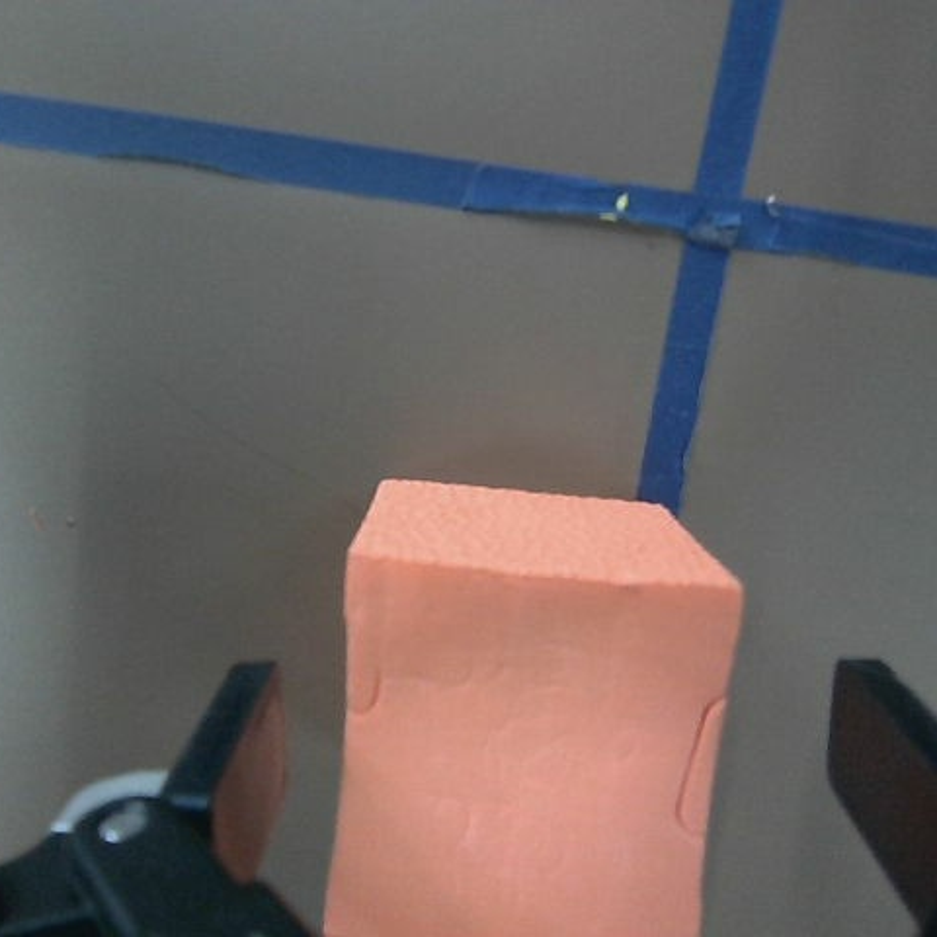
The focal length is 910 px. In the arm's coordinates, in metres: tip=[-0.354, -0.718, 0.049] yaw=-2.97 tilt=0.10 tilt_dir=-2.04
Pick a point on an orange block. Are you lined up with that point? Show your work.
Orange block: at (531, 725)
Spot straight below the gripper: (554, 687)
Gap right in the image ≈ -0.006 m
Gap up in the image ≈ 0.004 m
Image right, in the arm's axes = (cos(yaw), sin(yaw)) = (cos(-2.97), sin(-2.97)) = (-0.985, -0.171)
Image up, in the arm's axes = (-sin(yaw), cos(yaw)) = (0.171, -0.985)
Move = gap right × image right + gap up × image up = -0.006 × (-0.985, -0.171) + 0.004 × (0.171, -0.985) = (0.007, -0.003) m
Target = tip + move = (-0.354, -0.718) + (0.007, -0.003) = (-0.347, -0.721) m
Length of the move = √(0.007² + (-0.003)²) = 0.008 m
Lined up (within 0.02 m)? 0.008 < 0.02, so yes
